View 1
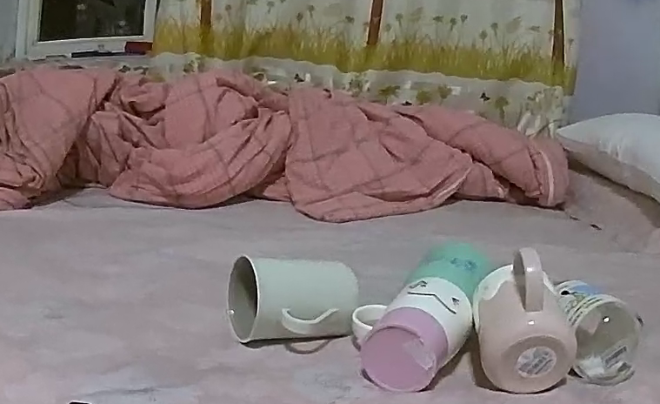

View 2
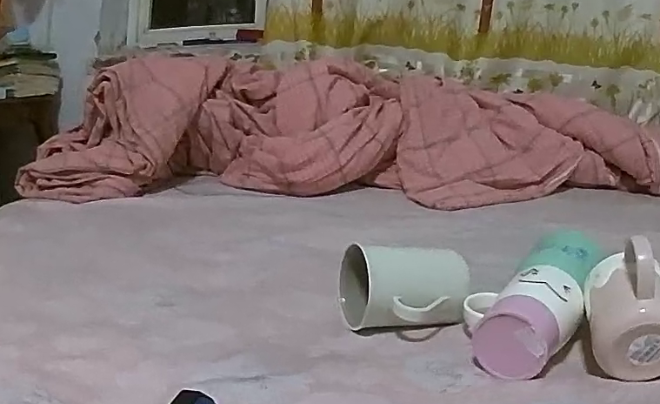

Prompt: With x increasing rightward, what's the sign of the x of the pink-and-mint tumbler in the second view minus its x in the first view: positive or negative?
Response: positive

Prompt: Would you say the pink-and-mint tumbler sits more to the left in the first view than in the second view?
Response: yes

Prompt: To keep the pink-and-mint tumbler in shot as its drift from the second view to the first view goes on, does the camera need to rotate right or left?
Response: left

